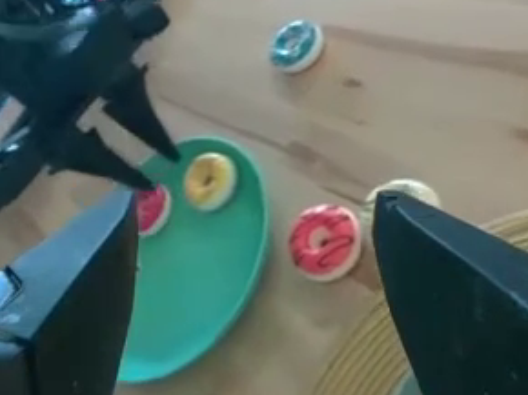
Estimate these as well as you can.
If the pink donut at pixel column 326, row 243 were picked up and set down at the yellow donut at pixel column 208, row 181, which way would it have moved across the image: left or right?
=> left
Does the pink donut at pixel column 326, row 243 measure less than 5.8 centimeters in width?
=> yes
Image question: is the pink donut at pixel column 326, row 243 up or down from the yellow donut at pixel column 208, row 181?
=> down
